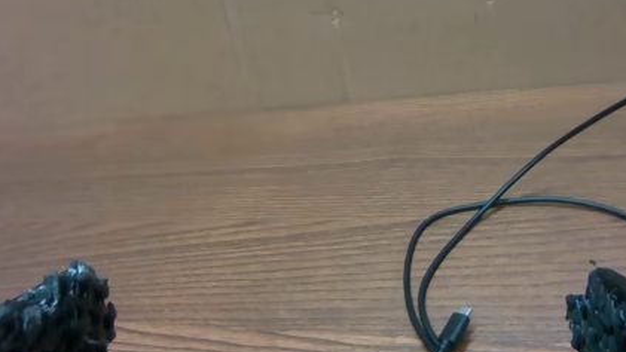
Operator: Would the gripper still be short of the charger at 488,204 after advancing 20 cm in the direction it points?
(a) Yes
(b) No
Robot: a
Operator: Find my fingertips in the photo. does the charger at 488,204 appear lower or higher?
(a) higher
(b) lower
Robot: a
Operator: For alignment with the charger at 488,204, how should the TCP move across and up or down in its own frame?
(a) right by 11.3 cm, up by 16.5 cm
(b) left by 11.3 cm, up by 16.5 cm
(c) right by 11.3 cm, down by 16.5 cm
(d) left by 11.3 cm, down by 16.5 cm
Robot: c
